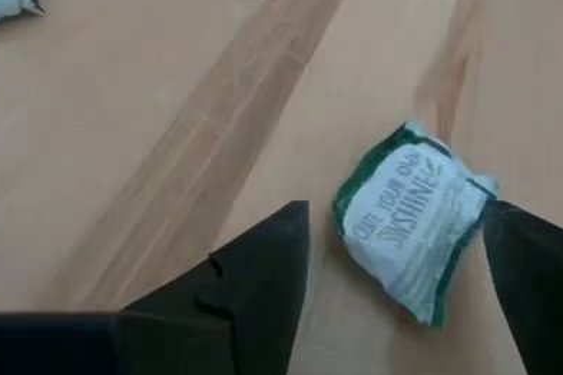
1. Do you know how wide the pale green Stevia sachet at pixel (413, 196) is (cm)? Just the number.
3.3
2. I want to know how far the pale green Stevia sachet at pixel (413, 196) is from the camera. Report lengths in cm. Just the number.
11.7
